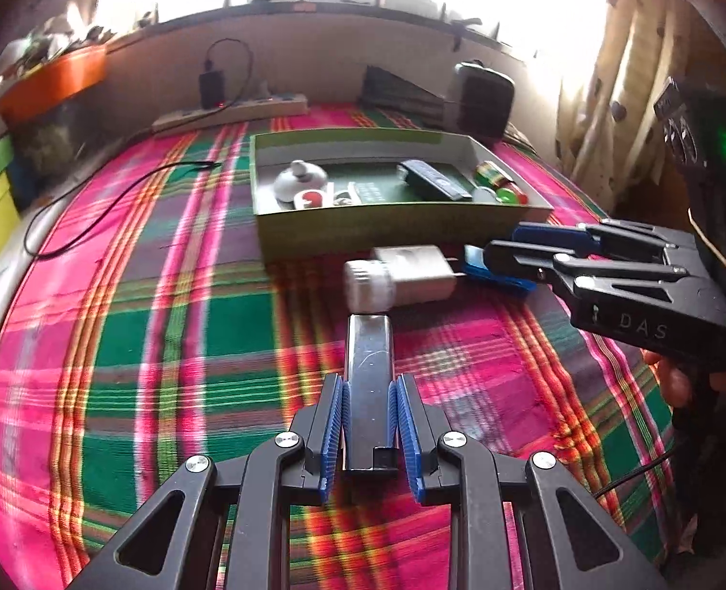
the spot at pixel (419, 480) further than 3cm from cam
True or false?
=> True
How far is the spot at pixel (447, 230) located from the spot at pixel (147, 436), in centimetres? Number only.
=> 21.9
For this image, determine the depth of the spot at pixel (147, 436). Use centimetres. Number only.
=> 9.8
Say how far the spot at pixel (324, 557) is from the spot at pixel (402, 512). Use centimetres. Number only.
=> 3.7
Taking depth into account, what's the distance between the spot at pixel (325, 416) and the spot at pixel (176, 275), in centimetres? Number only.
=> 14.1
How far from the camera would you say the spot at pixel (402, 512) is, in centimetres? Number only.
=> 9.5
How much distance separates the camera from the spot at pixel (325, 416), in centimetres? Number only.
=> 8.7
how far away is the spot at pixel (176, 275) from the camera in this shot
Use centimetres. Number only.
=> 16.3
